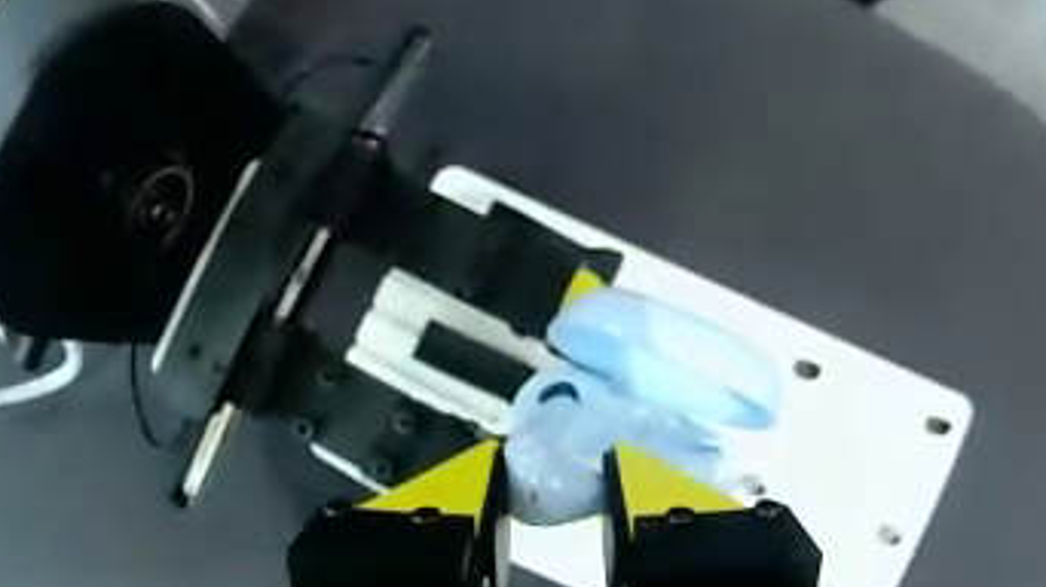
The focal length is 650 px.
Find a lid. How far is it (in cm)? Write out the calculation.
Position in the image: (659, 353)
Opposite edges: (557, 315), (776, 402)
Size in the image = sqrt((776 - 557)^2 + (402 - 315)^2) = 236 px
Actual size ≈ 4.5 cm
Distance from the camera = focal length * actual size / size in the image = 650 * 4.5 / 236 = 12.4 cm
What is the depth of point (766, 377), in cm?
11.8
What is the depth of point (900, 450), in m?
0.27
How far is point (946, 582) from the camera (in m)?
0.26
